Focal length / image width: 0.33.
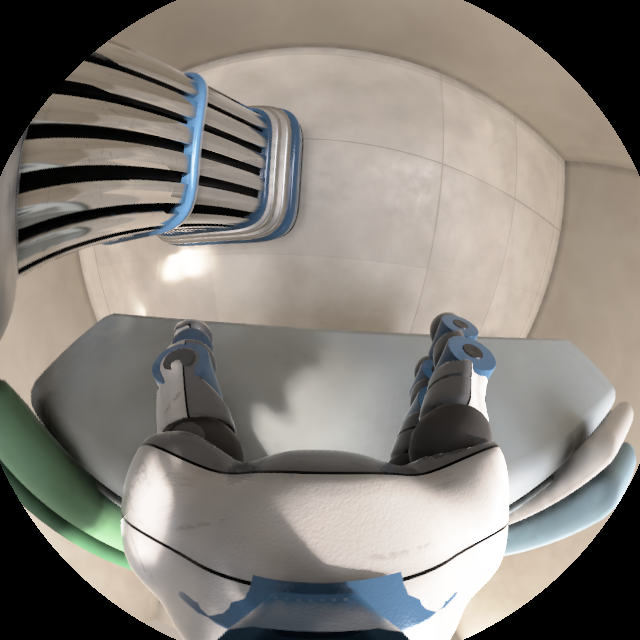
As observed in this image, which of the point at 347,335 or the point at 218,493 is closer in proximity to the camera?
the point at 218,493

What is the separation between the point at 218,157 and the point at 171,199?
16.1 centimetres

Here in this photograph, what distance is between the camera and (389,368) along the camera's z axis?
6.74 inches

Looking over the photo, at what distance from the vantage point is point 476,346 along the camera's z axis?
0.070 metres

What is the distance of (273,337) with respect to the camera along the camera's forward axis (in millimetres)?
201

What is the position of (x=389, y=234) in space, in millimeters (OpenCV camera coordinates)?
(262, -322, 724)

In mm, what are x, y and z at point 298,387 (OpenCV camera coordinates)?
(-16, 49, 148)

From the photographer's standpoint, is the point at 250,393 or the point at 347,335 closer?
the point at 250,393

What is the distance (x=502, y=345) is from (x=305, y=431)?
0.898 feet

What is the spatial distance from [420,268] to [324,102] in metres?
0.762

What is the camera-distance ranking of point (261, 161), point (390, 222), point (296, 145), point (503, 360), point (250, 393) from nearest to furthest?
1. point (250, 393)
2. point (503, 360)
3. point (261, 161)
4. point (296, 145)
5. point (390, 222)

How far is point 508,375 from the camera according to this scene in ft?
0.518

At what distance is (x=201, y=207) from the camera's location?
1.039 feet

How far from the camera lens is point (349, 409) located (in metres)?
0.132

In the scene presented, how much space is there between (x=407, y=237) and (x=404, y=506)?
84.8cm

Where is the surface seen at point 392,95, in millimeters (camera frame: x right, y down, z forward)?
(273, -844, 434)

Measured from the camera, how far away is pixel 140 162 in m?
0.127

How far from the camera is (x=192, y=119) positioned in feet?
0.557

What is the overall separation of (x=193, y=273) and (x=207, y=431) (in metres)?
0.943

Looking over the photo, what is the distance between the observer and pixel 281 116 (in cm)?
38.4

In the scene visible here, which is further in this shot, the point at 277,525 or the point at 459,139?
the point at 459,139

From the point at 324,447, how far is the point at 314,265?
29.10 inches

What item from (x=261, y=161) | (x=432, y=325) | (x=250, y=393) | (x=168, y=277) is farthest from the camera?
(x=168, y=277)
